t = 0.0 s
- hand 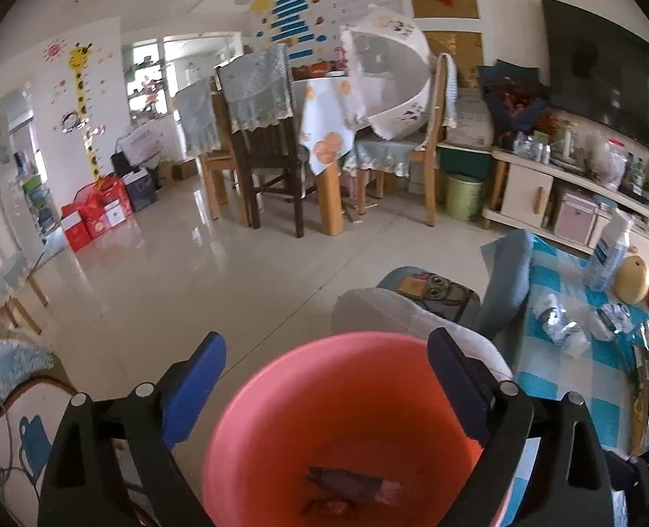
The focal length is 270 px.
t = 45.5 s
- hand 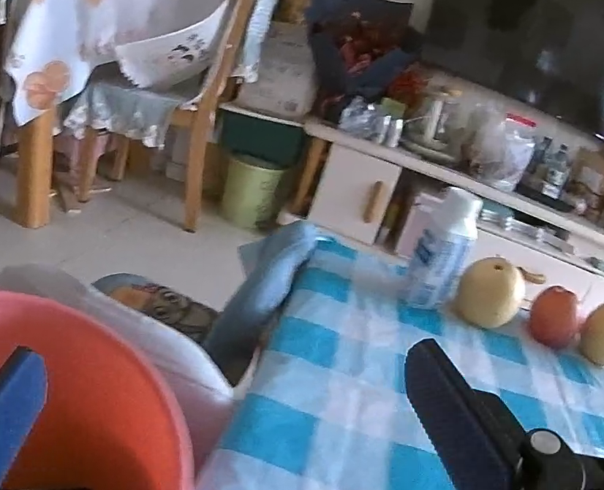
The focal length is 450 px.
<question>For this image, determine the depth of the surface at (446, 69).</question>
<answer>1.53m</answer>
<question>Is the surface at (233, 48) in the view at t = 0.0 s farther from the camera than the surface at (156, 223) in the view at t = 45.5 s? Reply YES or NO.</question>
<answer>YES</answer>
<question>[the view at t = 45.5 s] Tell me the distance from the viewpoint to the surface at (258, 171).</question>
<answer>1.55m</answer>
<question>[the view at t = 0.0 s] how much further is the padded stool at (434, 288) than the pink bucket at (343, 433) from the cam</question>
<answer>0.35m</answer>
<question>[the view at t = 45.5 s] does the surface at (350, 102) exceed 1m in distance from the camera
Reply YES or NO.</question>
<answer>YES</answer>
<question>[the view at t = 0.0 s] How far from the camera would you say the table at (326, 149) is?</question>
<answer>1.10m</answer>
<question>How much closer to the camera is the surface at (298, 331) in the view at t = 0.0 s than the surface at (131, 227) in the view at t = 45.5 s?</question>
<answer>0.51m</answer>
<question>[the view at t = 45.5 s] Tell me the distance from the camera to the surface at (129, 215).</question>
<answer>1.47m</answer>
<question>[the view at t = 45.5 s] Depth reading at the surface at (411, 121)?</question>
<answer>1.50m</answer>
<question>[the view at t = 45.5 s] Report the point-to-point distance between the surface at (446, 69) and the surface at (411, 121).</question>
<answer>0.28m</answer>
